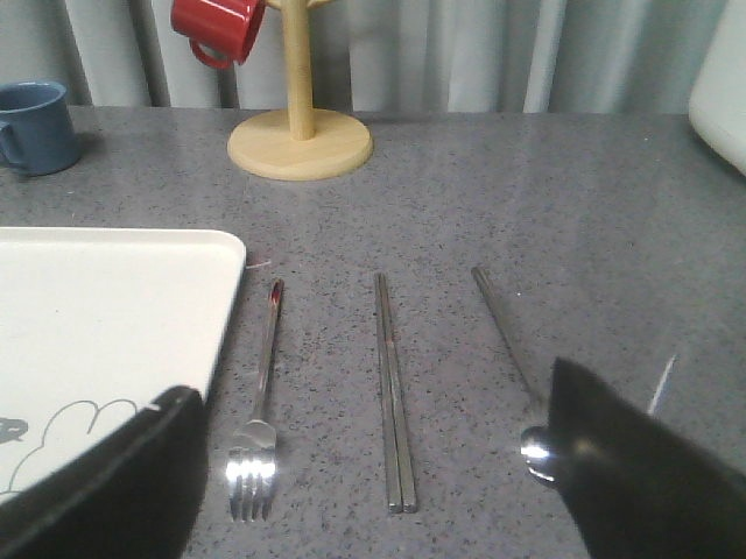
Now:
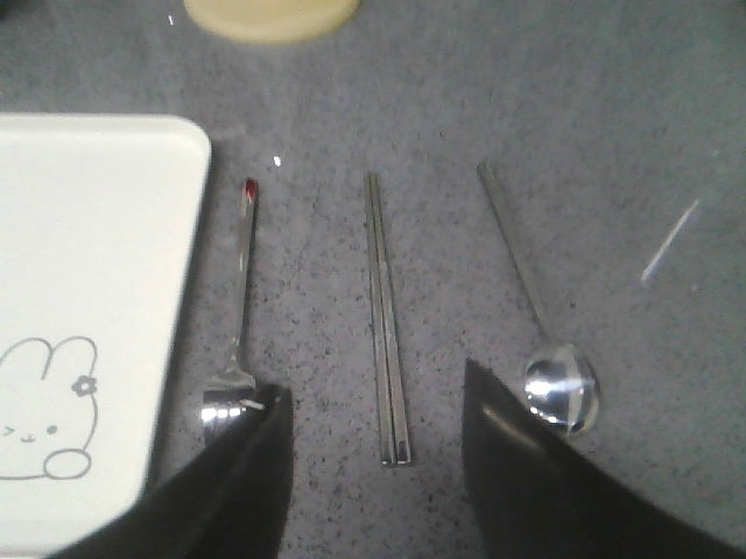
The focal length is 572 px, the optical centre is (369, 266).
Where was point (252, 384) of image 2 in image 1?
[273, 436]
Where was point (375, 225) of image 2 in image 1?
[384, 313]
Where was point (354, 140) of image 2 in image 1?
[366, 249]
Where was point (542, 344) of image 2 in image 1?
[534, 410]
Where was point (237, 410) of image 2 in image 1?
[258, 461]
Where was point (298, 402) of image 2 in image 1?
[313, 456]
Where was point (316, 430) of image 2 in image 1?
[329, 480]
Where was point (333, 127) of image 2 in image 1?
[349, 240]
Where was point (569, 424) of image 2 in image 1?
hidden
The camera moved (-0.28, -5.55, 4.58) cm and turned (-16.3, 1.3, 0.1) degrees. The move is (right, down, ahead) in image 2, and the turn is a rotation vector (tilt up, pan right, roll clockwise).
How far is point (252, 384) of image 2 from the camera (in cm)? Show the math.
Same point in image 1: (273, 436)
Lens distortion: small
Without the rotation = (273, 436) rotated by (16.3, -1.3, -0.1) degrees = (264, 269)
Parallax in y = 269 - 384 = -115 px
Pixels from centre = 269 - 266 = 3 px
Depth = (focal length * move down - pixels from centre * move ahead) / parallax = (572 * (-5.55) - 3 * 4.58) / (-115) = (-3174.6 - 13.74) / (-115) = -3188.34 / (-115) = 27.7 cm
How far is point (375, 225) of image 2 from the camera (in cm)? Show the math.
Same point in image 1: (384, 313)
Lens distortion: small
Without the rotation = (384, 313) rotated by (16.3, -1.3, -0.1) degrees = (371, 149)
Parallax in y = 149 - 225 = -76 px
Pixels from centre = 149 - 266 = -117 px
Depth = (focal length * move down - pixels from centre * move ahead) / parallax = (572 * (-5.55) - (-117) * 4.58) / (-76) = (-3174.6 - (-535.86)) / (-76) = -2638.74 / (-76) = 34.7 cm
